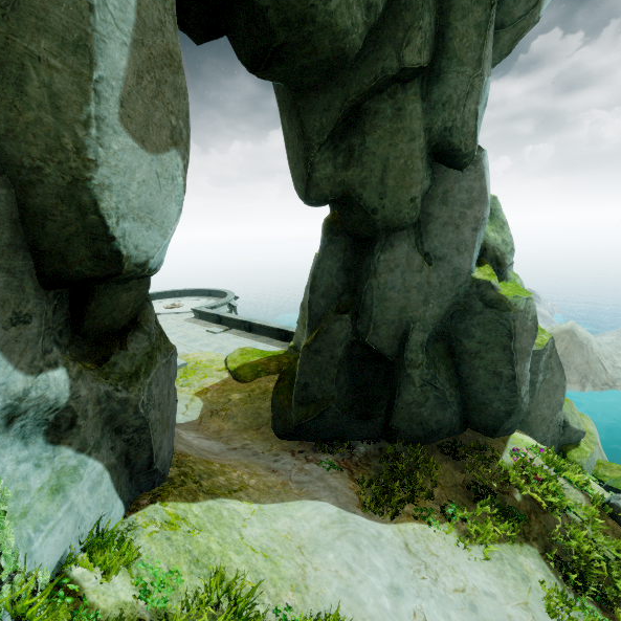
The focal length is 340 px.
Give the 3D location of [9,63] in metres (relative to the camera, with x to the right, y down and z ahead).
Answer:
(-2.14, -1.76, 2.40)

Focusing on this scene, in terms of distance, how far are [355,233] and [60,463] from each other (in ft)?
24.6

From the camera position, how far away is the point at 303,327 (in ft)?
54.8

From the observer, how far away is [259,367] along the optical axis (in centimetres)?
1563

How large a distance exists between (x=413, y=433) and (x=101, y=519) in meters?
7.91

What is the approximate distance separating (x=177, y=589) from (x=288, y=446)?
606 cm

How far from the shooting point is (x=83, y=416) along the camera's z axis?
3.71 meters

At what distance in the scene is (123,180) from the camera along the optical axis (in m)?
3.01

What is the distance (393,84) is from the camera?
7.08 metres

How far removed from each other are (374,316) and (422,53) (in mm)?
5577

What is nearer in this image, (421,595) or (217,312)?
(421,595)

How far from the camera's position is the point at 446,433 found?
968 centimetres

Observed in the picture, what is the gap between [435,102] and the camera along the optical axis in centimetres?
734

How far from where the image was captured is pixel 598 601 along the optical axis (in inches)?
273

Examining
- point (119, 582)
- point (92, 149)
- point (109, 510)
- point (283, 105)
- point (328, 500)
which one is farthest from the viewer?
point (283, 105)

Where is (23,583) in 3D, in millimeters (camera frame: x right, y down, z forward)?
(-2380, 2270, 2667)

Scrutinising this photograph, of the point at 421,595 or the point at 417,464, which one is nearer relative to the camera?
the point at 421,595

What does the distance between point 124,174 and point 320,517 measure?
6.56 meters

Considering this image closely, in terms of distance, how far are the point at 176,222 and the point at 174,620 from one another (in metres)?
4.30

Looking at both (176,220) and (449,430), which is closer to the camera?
(176,220)

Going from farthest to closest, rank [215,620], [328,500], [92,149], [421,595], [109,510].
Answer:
[328,500]
[421,595]
[109,510]
[215,620]
[92,149]

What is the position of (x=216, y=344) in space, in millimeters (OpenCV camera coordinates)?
(-6188, 2235, 21790)

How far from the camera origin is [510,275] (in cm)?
975
